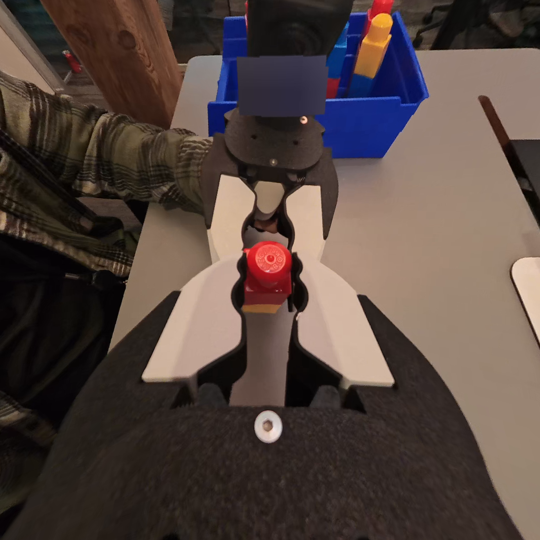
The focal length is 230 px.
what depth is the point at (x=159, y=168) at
0.292 metres
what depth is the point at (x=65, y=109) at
0.296 metres
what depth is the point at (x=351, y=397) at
0.062 metres
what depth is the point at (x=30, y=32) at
1.987 metres
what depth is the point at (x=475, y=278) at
0.299 metres
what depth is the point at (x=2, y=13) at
1.331 metres
